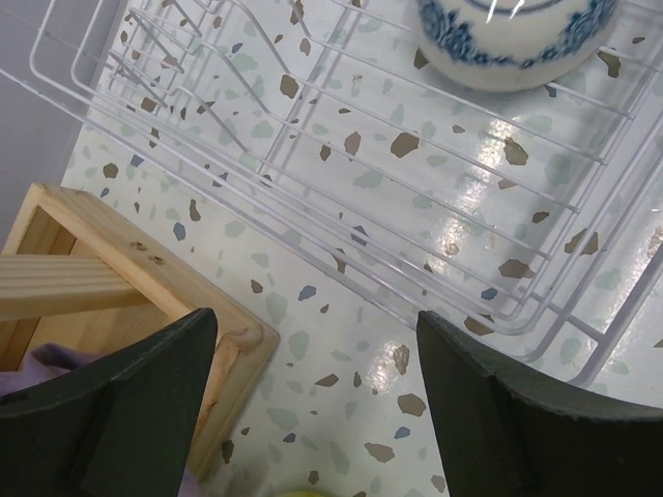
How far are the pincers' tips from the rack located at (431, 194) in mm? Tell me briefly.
About 155mm straight-line.
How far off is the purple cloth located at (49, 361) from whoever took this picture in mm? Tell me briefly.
Looks like 284mm.
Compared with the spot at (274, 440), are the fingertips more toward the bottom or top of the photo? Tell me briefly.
The fingertips are nearer the top of the photo than the spot at (274, 440).
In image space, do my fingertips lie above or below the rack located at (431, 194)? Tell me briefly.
In the image, the fingertips are below the rack located at (431, 194).
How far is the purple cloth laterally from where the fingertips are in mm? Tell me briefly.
Probably 197mm left.
